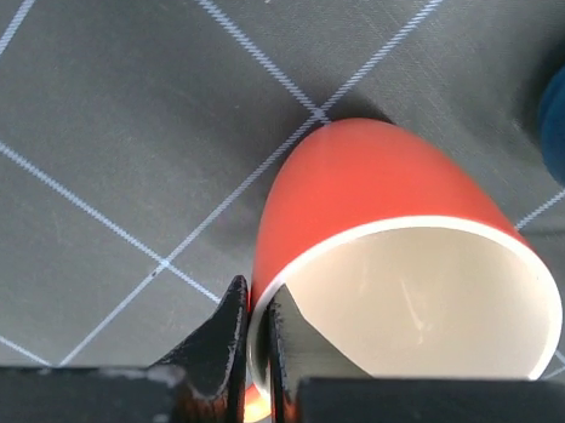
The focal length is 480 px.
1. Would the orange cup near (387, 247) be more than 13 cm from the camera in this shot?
yes
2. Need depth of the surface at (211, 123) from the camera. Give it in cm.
~20.0 cm
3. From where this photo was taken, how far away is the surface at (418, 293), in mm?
~179 mm
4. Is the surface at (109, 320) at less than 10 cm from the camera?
no
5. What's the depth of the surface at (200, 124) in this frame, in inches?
~7.9 in
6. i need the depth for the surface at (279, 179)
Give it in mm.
~178 mm
